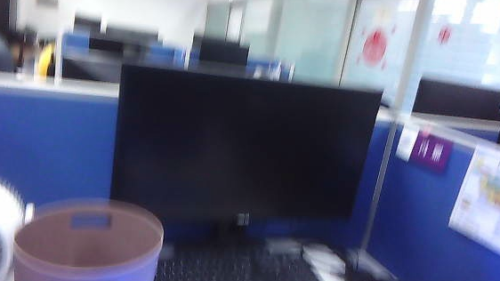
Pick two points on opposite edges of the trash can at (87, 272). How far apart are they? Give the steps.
Physical span ≈ 17.4 cm
Opposite edges: (14, 272), (155, 272)
Apparent span = 155 - 14 = 141 px
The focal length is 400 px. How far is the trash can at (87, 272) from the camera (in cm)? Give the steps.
Depth = focal length * physical span / apparent span = 400 * 17.4 / 141 = 49.4 cm
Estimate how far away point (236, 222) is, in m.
0.97
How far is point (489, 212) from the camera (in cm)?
91.9
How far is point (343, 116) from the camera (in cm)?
96.8
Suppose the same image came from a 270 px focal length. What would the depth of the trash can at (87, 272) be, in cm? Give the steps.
Depth = focal length * physical span / apparent span = 270 * 17.4 / 141 = 33.3 cm
